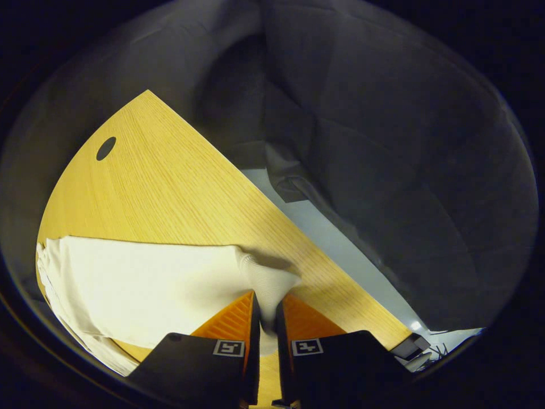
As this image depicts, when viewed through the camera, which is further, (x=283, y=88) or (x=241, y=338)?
(x=283, y=88)

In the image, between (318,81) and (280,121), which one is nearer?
(318,81)

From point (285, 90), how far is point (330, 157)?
248 millimetres

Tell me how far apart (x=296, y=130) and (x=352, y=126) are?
177 mm

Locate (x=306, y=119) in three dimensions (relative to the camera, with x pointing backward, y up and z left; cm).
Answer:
(-43.3, 26.0, -9.3)

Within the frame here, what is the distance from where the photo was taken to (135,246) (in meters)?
0.145

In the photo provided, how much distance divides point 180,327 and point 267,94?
636 millimetres

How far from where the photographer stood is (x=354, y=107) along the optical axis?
12.30 inches

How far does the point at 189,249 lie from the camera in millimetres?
144

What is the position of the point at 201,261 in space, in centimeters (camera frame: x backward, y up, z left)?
(-14.1, -5.6, 6.1)

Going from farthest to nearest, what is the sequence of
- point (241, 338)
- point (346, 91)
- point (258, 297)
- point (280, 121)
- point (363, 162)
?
point (280, 121)
point (363, 162)
point (346, 91)
point (258, 297)
point (241, 338)

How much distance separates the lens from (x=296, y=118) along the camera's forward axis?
1.495 ft

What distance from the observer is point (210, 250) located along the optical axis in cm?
14.4

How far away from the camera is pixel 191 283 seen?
135 millimetres

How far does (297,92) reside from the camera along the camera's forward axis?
0.388m

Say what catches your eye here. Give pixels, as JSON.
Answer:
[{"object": "table", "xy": [158, 170]}]

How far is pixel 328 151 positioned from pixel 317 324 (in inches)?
17.97

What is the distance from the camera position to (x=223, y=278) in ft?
0.450
